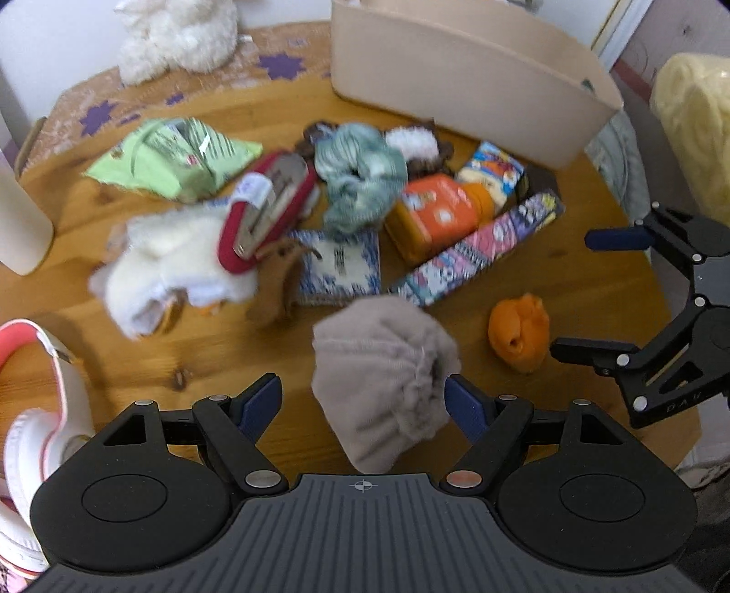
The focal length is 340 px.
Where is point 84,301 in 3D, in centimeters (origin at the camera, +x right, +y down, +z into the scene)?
(-23.0, -0.4, 20.7)

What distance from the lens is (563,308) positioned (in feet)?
0.87

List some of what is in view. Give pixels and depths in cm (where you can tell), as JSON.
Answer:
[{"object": "yellow roll", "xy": [694, 132]}, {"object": "green packet", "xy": [174, 158], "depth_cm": 19.3}, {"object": "teal scrunchie", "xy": [361, 176]}, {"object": "beige tub", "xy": [479, 87], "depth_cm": 24.2}, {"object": "grey rolled sock", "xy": [383, 374]}, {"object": "red case", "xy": [265, 212], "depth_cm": 19.5}]

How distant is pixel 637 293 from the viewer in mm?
289

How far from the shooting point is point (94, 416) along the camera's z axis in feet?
0.58

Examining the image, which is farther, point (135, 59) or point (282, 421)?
point (135, 59)

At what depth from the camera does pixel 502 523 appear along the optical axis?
0.05 m

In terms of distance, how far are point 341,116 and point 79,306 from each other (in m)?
0.30

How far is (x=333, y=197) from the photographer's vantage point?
0.801 feet

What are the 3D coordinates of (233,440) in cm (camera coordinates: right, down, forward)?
(-3.3, 3.3, 7.4)

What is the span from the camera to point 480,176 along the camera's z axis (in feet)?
0.86

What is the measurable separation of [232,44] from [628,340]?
56.9cm

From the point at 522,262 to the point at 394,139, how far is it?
0.485 feet

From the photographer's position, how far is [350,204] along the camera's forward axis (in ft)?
0.70

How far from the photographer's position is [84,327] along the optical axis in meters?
0.20

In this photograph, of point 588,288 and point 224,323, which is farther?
point 588,288

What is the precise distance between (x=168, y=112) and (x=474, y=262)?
35.5cm

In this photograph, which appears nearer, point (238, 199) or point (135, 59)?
point (238, 199)
